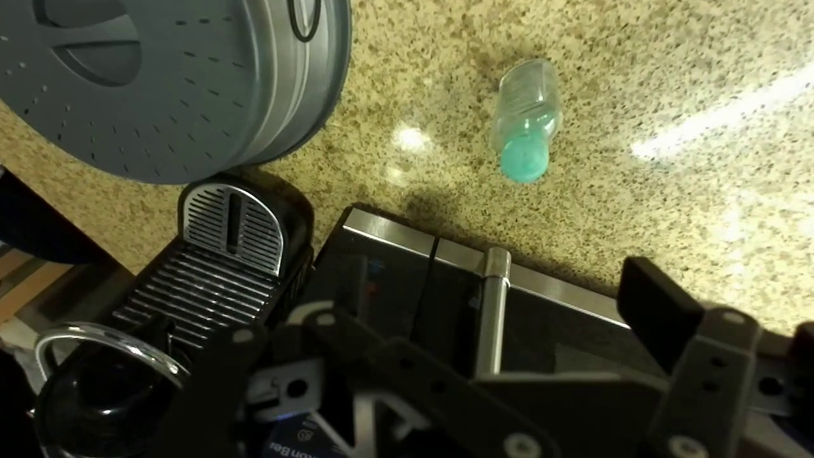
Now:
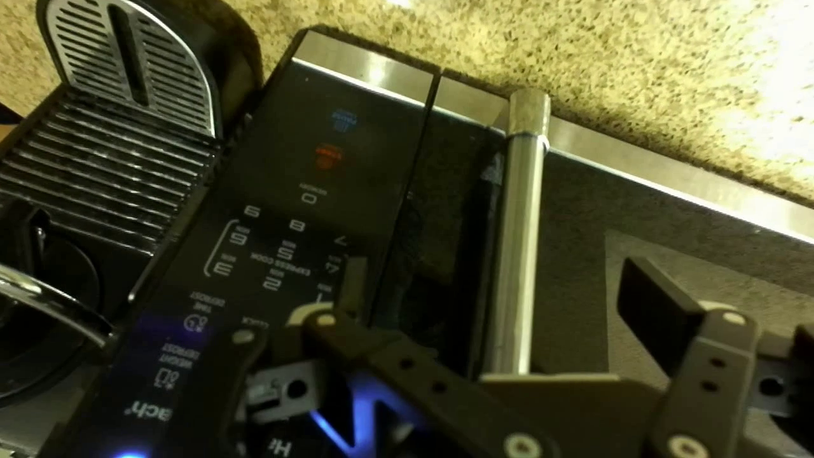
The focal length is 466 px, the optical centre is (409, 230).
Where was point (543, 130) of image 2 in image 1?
[506, 274]
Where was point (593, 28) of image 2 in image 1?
[538, 209]
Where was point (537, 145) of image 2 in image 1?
[502, 283]
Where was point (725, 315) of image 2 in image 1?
on the gripper
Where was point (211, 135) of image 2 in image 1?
[275, 274]
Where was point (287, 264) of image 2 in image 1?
hidden
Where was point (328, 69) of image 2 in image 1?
[366, 232]
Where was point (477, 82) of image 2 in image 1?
[464, 241]
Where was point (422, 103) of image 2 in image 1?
[427, 255]
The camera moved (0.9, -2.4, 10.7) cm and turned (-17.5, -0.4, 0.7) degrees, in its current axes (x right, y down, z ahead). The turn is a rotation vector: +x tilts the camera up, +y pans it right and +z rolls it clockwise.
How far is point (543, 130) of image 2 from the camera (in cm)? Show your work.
Match in image 1: (506, 274)
Lens distortion: small
Without the rotation = (506, 274) rotated by (17.5, 0.4, -0.7) degrees = (511, 129)
Parallax in x = 511 - 543 = -32 px
Pixels from centre = 511 - 409 = 102 px
Depth = (focal length × move right - pixels from centre × move ahead) / parallax = (466 × 0.9 - 102 × 10.7) / (-32) = (419.4 - 1091.4) / (-32) = -672 / (-32) = 21.0 cm
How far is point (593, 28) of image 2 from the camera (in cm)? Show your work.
Match in image 1: (538, 209)
Lens distortion: small
Without the rotation = (538, 209) rotated by (17.5, 0.4, -0.7) degrees = (549, 58)
Parallax in x = 549 - 593 = -44 px
Pixels from centre = 549 - 409 = 140 px
Depth = (focal length × move right - pixels from centre × move ahead) / parallax = (466 × 0.9 - 140 × 10.7) / (-44) = (419.4 - 1498) / (-44) = -1078.6 / (-44) = 24.5 cm
